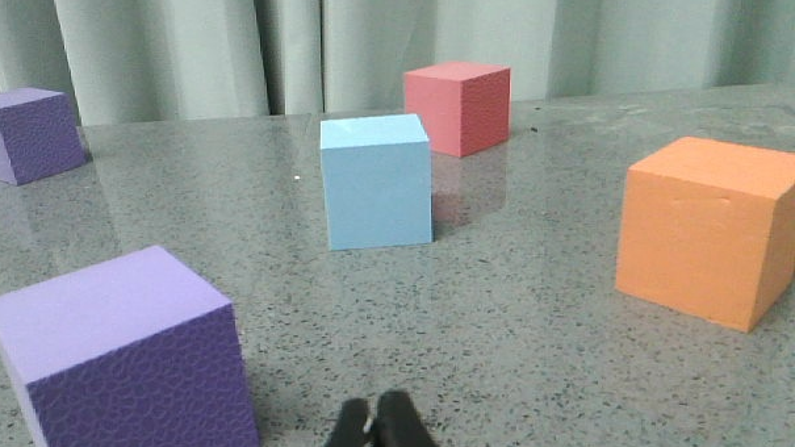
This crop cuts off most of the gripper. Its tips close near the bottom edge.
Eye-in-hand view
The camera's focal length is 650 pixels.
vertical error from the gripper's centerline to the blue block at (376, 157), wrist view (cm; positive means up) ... 0.4
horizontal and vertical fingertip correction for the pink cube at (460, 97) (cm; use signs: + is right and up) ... (6.2, 1.9)
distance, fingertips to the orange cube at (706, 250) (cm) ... 21.3
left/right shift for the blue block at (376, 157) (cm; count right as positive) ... -0.2
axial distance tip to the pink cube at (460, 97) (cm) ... 40.8
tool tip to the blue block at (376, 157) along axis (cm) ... 25.3
